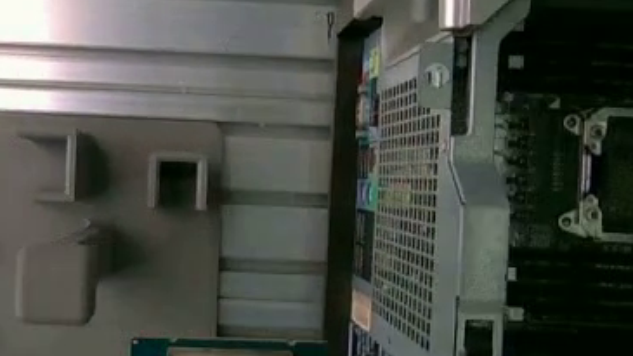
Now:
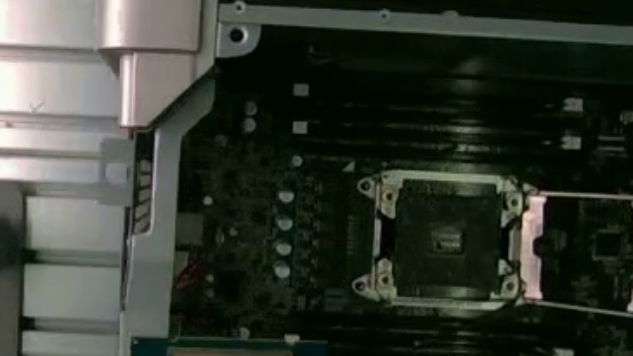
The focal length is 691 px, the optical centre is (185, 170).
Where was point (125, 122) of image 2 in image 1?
[451, 24]
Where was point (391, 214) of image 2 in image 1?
[597, 151]
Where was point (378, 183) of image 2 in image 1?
[585, 119]
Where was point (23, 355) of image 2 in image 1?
[221, 296]
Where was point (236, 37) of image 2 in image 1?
out of view
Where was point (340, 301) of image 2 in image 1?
[547, 237]
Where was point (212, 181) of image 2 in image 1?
hidden
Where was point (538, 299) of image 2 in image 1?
out of view
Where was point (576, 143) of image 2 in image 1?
out of view
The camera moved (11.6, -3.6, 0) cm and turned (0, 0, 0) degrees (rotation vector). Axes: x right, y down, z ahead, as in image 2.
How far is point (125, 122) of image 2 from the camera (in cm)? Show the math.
Match in image 1: (451, 24)
Lens distortion: small
With the camera's turn undone = (451, 24) rotated by (0, 0, 0) degrees = (451, 24)
Parallax in x = 451 − 125 = 326 px
Pixels from centre = 451 − 185 = 266 px
Depth = (focal length × move right − pixels from centre × move ahead) ÷ parallax = (691 × 11.6 − 266 × 0) ÷ 326 = (8015.6 − 0) ÷ 326 = 8015.6 ÷ 326 = 24.6 cm
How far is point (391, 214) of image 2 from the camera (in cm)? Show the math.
Match in image 1: (597, 151)
Lens distortion: small
With the camera's turn undone = (597, 151) rotated by (0, 0, 0) degrees = (597, 151)
Parallax in x = 597 − 391 = 206 px
Pixels from centre = 597 − 185 = 412 px
Depth = (focal length × move right − pixels from centre × move ahead) ÷ parallax = (691 × 11.6 − 412 × 0) ÷ 206 = (8015.6 − 0) ÷ 206 = 8015.6 ÷ 206 = 38.9 cm
